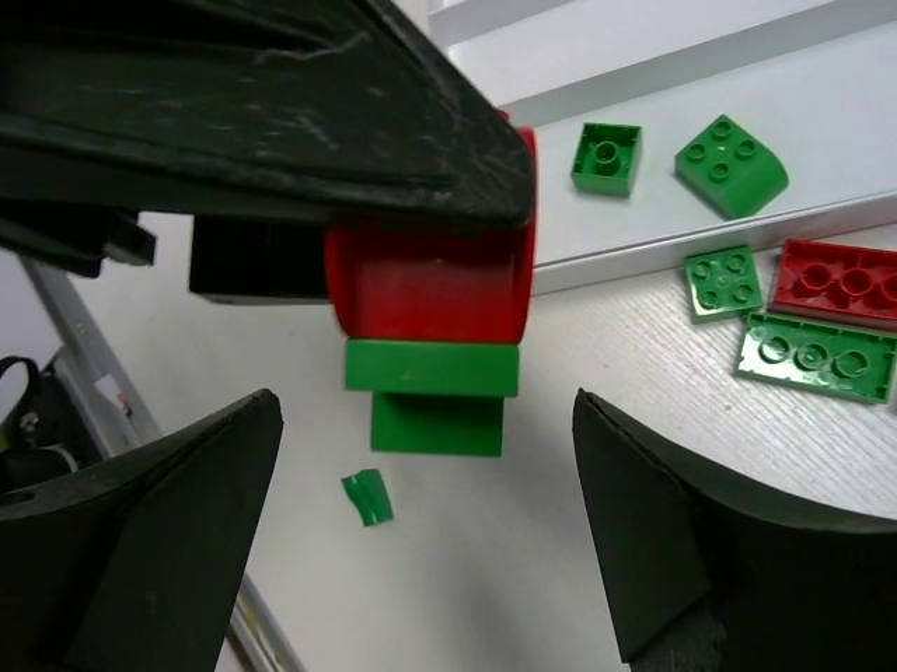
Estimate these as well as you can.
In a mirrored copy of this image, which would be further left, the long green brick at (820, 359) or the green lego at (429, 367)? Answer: The long green brick
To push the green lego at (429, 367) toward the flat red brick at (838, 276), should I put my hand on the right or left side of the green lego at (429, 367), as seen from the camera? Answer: Left
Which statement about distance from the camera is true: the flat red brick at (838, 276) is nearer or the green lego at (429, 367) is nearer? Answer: The green lego is nearer
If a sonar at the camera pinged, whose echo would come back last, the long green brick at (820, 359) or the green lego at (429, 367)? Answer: The long green brick
